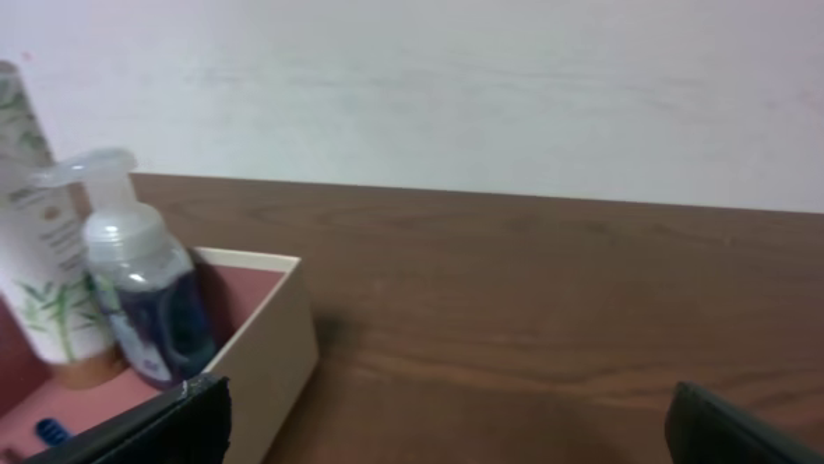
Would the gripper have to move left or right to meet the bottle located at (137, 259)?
left
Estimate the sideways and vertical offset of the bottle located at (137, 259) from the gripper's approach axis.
left 181 millimeters and down 44 millimeters
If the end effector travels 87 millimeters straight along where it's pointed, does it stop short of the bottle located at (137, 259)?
yes
